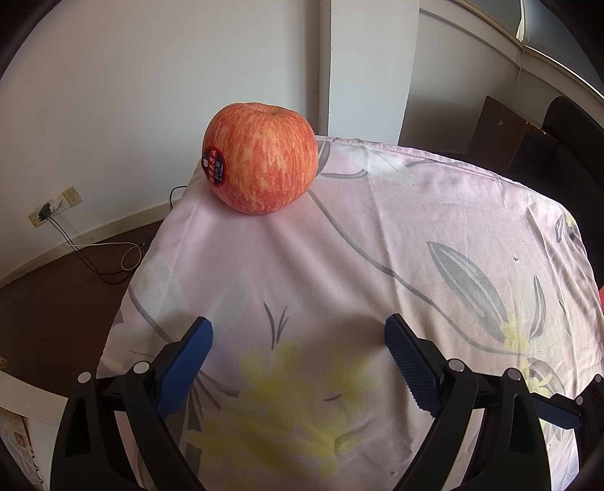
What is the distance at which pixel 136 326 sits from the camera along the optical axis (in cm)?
10.7

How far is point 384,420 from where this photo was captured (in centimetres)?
8.7

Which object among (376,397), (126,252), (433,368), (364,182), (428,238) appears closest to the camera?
(433,368)

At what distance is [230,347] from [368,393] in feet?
0.241

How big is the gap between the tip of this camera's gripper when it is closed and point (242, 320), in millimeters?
33

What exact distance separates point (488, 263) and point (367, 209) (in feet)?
0.357

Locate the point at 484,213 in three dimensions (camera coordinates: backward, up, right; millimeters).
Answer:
(-168, 41, 176)

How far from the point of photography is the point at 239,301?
125 mm

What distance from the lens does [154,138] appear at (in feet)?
1.950

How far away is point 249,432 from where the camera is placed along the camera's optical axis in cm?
8.5

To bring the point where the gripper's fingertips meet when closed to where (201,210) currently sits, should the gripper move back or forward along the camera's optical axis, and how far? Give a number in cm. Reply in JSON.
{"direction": "forward", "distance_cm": 2.8}

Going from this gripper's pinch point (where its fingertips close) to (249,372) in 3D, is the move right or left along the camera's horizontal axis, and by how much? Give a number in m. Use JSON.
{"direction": "left", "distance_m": 0.025}

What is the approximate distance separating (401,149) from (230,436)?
25.4cm

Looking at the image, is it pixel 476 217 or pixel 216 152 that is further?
pixel 476 217

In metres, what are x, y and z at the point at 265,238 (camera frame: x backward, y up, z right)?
(-0.152, 0.012, -0.023)

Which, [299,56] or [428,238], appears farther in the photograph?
[299,56]

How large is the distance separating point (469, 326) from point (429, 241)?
0.068 metres

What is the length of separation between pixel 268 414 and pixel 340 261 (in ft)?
0.315

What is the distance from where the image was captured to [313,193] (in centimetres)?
17.8

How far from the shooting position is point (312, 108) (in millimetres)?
665

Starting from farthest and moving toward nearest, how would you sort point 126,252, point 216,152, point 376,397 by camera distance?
1. point 126,252
2. point 216,152
3. point 376,397

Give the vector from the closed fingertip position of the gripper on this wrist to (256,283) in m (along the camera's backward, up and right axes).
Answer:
(-0.002, 0.019, -0.025)

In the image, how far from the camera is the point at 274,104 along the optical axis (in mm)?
629

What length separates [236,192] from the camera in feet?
0.438

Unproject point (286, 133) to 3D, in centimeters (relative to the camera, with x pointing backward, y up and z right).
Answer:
(-12.5, 7.3, -0.8)

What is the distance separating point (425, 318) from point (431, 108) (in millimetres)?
1157

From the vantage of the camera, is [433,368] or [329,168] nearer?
[433,368]
